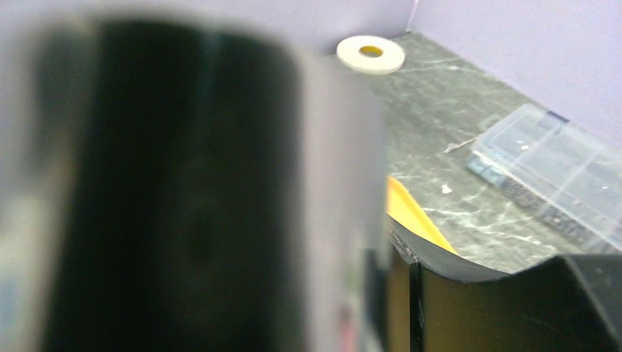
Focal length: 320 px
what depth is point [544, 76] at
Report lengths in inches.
Its depth is about 19.4 inches.

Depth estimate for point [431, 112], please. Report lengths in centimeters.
Close to 47.6 centimeters.

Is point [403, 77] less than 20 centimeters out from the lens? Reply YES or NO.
NO

